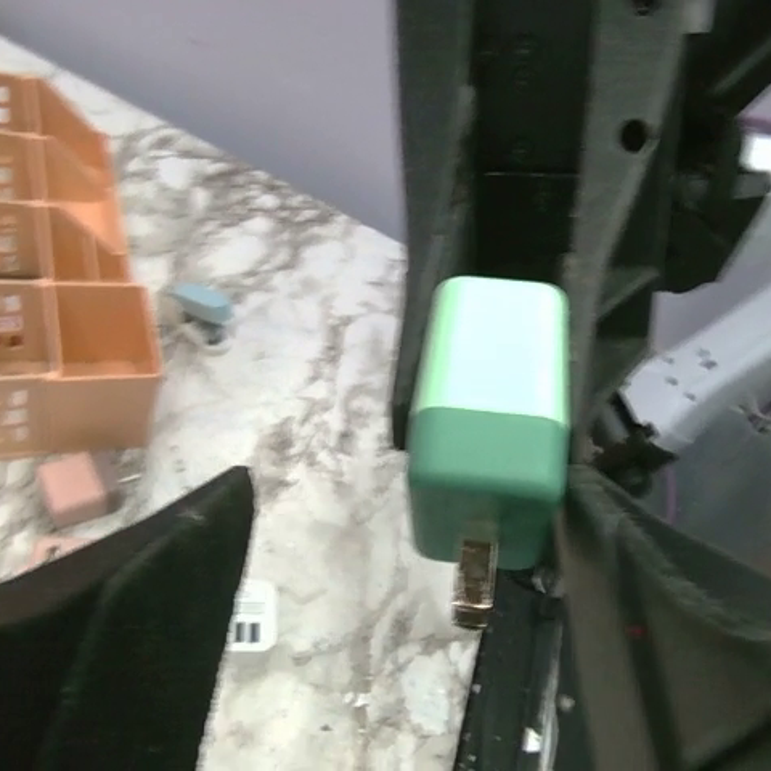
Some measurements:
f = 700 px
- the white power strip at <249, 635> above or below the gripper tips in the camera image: below
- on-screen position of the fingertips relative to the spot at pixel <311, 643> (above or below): above
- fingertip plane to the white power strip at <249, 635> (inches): 3.4
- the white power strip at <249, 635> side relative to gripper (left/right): left
